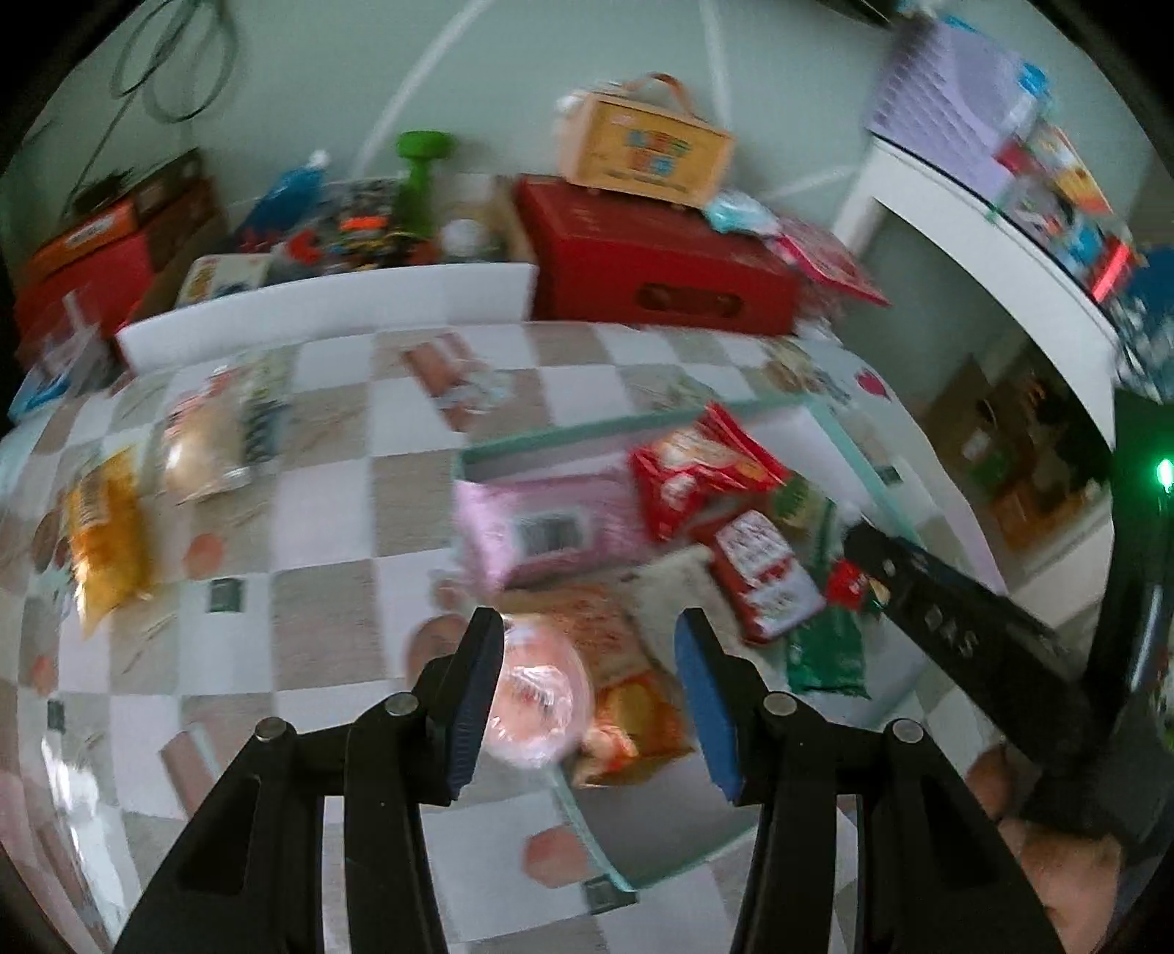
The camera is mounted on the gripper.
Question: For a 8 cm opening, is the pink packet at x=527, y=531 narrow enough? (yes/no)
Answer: yes

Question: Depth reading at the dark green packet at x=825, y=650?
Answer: Depth: 21.1 cm.

